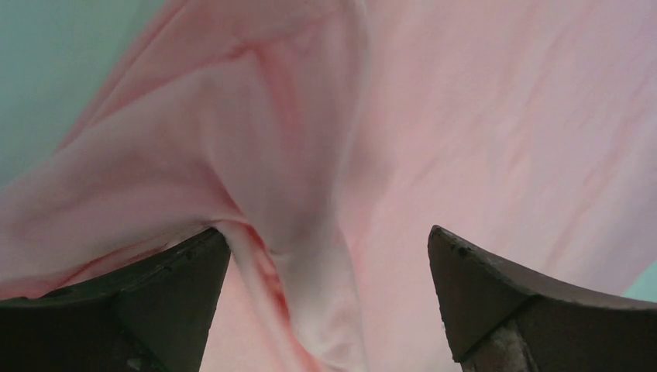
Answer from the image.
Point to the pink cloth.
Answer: (480, 116)
